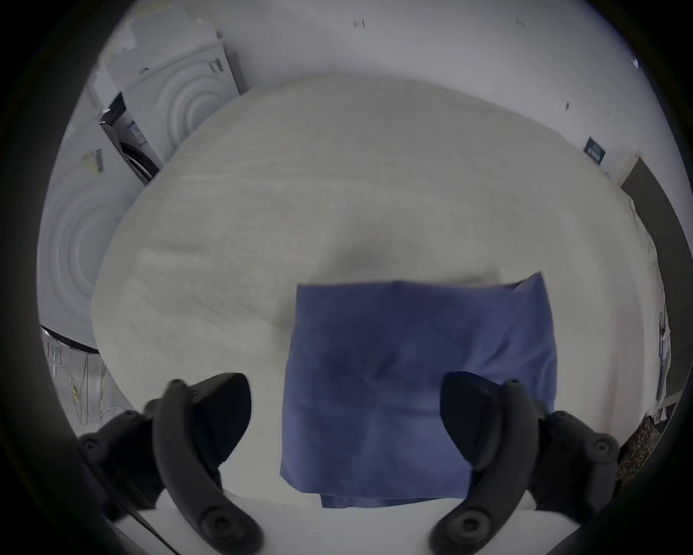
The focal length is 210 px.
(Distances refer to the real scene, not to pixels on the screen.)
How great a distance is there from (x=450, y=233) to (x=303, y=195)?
7.32 inches

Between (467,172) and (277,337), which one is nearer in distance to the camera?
(277,337)

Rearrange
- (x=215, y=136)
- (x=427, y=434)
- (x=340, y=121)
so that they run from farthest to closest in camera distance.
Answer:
(x=215, y=136) → (x=340, y=121) → (x=427, y=434)

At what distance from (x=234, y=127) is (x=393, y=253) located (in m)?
0.531

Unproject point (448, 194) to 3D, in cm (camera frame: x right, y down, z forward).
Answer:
(13.3, -11.0, 23.4)

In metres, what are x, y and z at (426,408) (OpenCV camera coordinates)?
(0.069, 0.113, 0.146)

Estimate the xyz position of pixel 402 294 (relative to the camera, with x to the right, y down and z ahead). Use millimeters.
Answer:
(49, 14, 177)

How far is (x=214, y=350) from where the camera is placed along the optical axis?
17.5 cm

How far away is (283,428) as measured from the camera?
14.4cm

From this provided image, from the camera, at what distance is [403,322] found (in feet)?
0.550

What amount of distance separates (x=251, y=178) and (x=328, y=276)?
0.214 metres

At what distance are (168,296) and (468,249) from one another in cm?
37.8

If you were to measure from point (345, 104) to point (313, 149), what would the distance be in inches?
8.54

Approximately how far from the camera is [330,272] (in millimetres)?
201

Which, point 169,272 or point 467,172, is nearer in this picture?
point 169,272

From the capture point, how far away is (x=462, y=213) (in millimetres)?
221

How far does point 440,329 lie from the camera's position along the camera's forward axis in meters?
0.164

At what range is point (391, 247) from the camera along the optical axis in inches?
8.22

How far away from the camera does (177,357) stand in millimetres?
172

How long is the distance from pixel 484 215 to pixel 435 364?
0.644 ft

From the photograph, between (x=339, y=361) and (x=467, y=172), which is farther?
(x=467, y=172)

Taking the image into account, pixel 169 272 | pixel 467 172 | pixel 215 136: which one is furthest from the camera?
pixel 215 136

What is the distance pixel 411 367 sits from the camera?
0.159 meters
